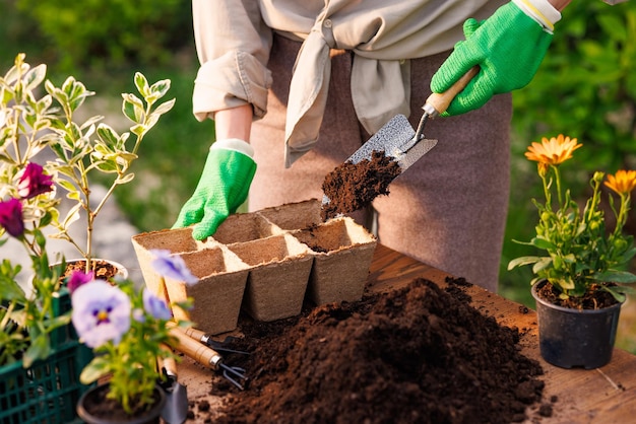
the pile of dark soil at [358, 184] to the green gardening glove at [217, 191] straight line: 0.2 meters
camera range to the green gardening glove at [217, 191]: 1.7 meters
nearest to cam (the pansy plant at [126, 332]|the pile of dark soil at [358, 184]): the pansy plant
